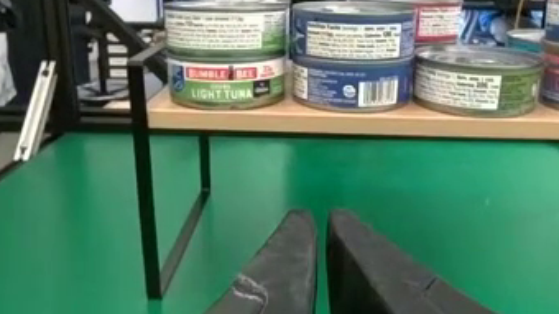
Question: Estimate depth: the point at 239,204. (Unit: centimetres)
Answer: 57.0 centimetres

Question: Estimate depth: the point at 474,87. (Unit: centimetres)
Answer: 33.6 centimetres

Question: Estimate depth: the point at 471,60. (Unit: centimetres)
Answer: 35.6 centimetres

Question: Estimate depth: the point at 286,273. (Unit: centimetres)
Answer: 7.6 centimetres

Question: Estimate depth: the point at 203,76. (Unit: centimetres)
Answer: 34.6 centimetres

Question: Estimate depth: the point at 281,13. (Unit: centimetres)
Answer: 35.2 centimetres

